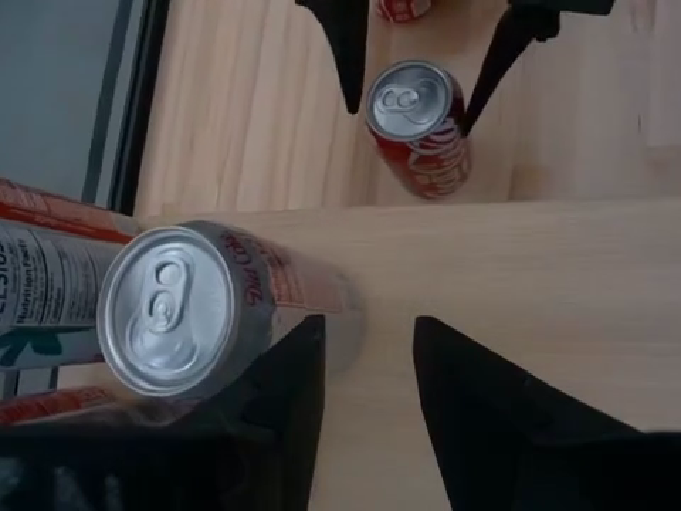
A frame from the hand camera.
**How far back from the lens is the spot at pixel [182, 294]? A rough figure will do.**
146 millimeters

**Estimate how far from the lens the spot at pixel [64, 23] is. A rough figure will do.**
1867 millimeters

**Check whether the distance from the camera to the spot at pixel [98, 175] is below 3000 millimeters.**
yes

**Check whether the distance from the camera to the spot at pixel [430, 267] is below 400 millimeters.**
yes

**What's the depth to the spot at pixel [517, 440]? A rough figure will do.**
60 millimeters

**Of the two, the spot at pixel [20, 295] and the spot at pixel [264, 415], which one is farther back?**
the spot at pixel [20, 295]

